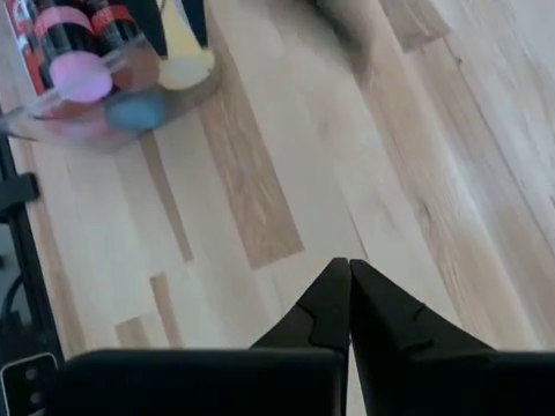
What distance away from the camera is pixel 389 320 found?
0.067 m

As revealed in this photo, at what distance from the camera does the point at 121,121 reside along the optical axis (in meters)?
0.316

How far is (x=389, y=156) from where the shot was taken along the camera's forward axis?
285 mm

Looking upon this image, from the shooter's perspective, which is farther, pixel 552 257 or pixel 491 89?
pixel 491 89

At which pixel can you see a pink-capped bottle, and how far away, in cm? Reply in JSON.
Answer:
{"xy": [72, 60], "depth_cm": 24.9}

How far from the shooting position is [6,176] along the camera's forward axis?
0.380 metres

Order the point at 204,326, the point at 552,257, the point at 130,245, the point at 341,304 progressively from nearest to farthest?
1. the point at 341,304
2. the point at 552,257
3. the point at 204,326
4. the point at 130,245

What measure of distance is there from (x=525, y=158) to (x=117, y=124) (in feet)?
1.041

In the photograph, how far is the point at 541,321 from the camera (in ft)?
0.799

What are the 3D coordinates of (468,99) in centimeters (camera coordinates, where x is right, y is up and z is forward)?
(14.6, 8.3, 27.4)

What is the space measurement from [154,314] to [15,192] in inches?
7.04

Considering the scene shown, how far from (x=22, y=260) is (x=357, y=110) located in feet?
1.079

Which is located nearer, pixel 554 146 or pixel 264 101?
pixel 554 146

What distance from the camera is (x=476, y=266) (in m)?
0.259

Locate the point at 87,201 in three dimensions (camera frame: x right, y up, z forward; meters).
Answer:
(-0.170, 0.006, 0.354)

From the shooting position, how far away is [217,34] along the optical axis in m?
0.338

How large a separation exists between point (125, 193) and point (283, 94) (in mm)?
164

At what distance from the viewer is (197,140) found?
1.087 ft
